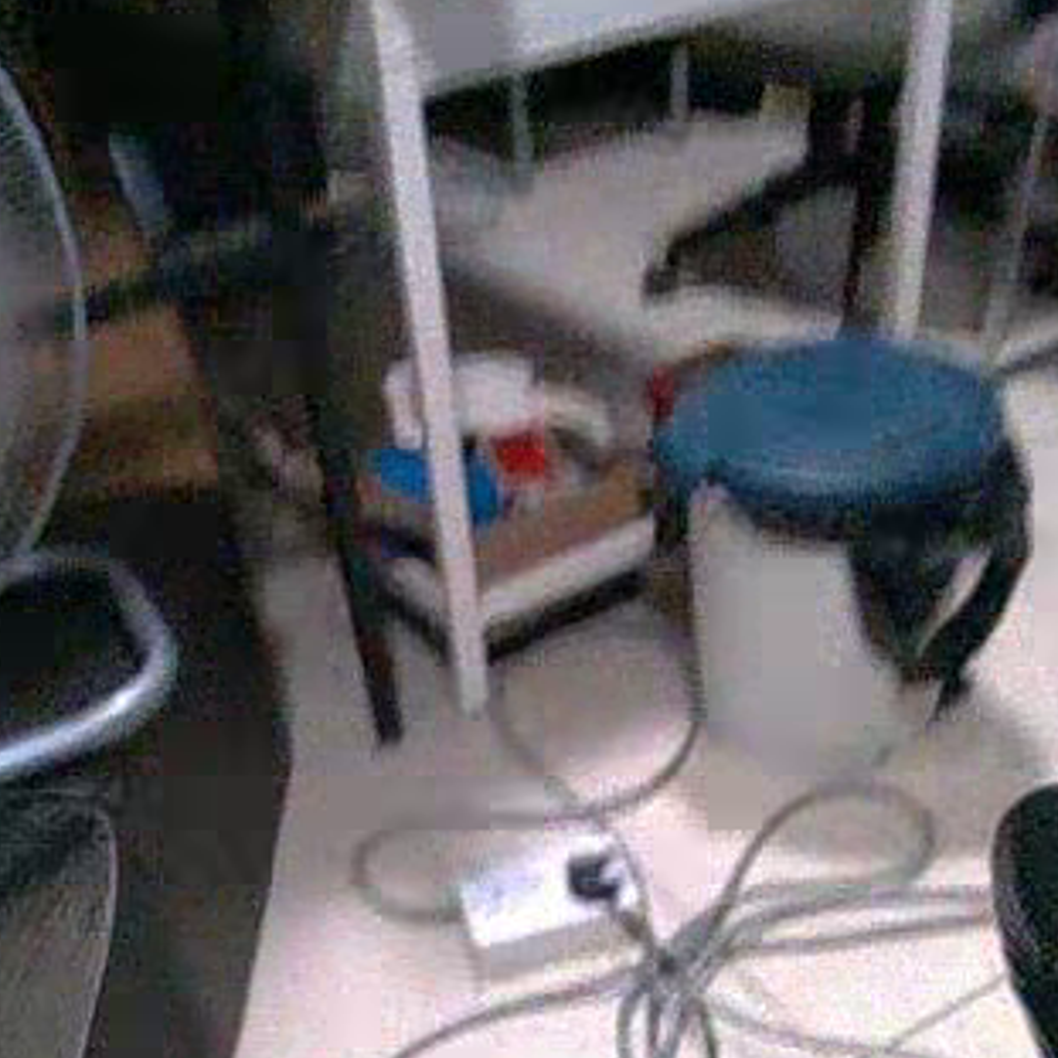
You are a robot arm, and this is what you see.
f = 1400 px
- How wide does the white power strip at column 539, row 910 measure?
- 0.085 m.
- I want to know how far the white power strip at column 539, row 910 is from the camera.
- 1.037 m.
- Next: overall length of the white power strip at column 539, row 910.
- 0.134 m.
